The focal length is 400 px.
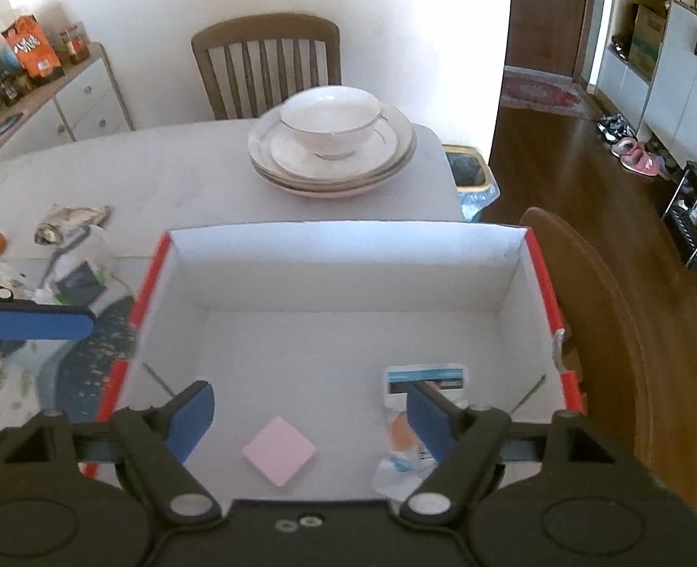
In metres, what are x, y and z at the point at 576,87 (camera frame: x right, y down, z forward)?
(1.662, -1.399, 2.310)

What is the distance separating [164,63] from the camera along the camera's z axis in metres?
1.08

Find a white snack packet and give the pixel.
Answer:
(423,377)

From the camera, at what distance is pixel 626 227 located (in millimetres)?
1485

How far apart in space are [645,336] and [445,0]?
1264mm

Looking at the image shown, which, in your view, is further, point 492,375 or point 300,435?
point 492,375

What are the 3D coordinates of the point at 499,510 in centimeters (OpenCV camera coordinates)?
(2.4, 3.4, 5.1)

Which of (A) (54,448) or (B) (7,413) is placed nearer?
(A) (54,448)

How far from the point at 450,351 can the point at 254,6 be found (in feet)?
3.64

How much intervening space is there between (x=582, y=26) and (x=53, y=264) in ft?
10.26

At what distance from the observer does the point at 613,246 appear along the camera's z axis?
1416 mm

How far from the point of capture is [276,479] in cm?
26.1

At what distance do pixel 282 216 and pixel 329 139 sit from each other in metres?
0.10

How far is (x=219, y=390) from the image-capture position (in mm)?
314

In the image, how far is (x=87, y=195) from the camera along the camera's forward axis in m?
0.51

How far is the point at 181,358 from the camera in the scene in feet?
0.99

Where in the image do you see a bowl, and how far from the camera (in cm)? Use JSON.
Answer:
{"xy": [332, 146], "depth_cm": 42.4}

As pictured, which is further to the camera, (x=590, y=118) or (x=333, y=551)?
(x=590, y=118)

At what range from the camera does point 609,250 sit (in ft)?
4.62
